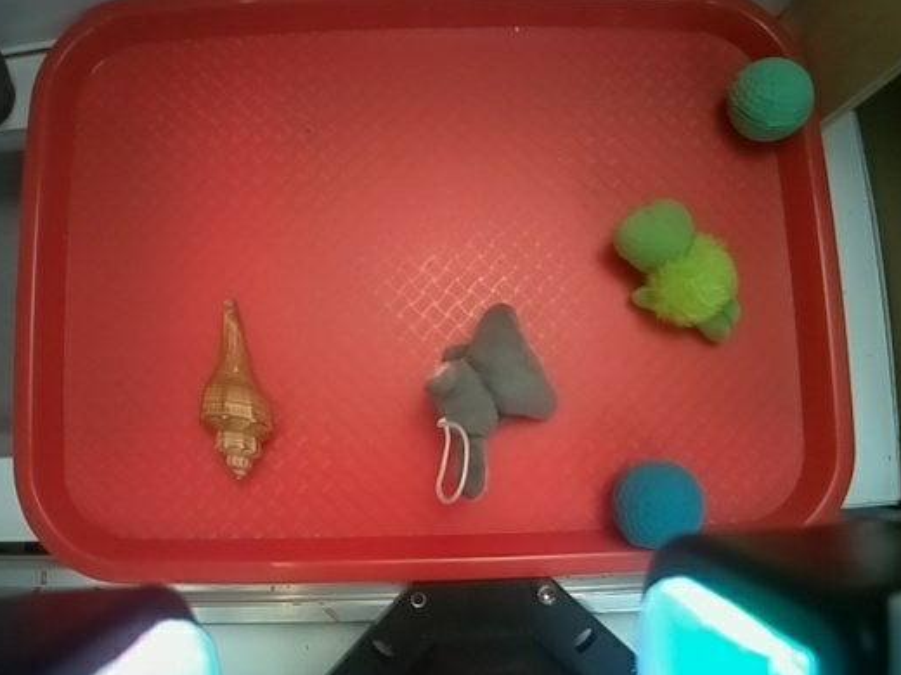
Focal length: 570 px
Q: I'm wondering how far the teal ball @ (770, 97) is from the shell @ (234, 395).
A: About 12.1 inches.
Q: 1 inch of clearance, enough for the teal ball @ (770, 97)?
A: No.
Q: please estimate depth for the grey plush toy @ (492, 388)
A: About 10.3 inches.
